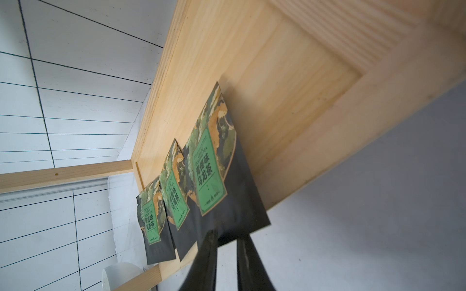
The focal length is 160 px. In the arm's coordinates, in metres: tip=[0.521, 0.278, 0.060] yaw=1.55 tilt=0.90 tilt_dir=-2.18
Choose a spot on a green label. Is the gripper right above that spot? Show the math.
Green label: pixel (212, 173)
Going straight down, the gripper lands at: (227, 238)
Offset right in the image ≈ -0.016 m
Offset up in the image ≈ 0.034 m
Image right, in the arm's axes = (cos(yaw), sin(yaw)) = (cos(1.55), sin(1.55)) = (0.021, 1.000)
Image up, in the arm's axes = (-sin(yaw), cos(yaw)) = (-1.000, 0.021)
Move = offset right · image right + offset up · image up = -0.016 · (0.021, 1.000) + 0.034 · (-1.000, 0.021) = (-0.034, -0.015) m
Target = tip + move = (0.521, 0.278) + (-0.034, -0.015) = (0.487, 0.263) m
Distance to move = √((-0.034)² + (-0.015)²) = 0.037 m
Lined up (within 0.02 m)? 0.037 ≥ 0.02, so no
